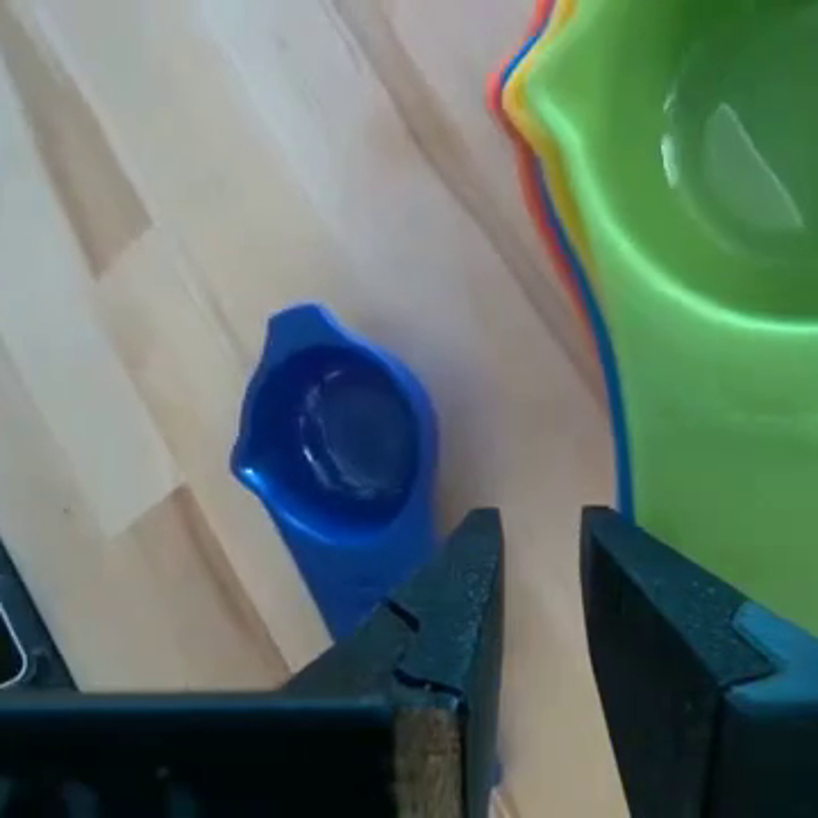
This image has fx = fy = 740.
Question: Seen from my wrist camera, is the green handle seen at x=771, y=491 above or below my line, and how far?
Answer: A correction of 0.7 centimeters up.

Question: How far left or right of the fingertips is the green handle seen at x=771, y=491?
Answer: 3.2 centimeters to the right or so.

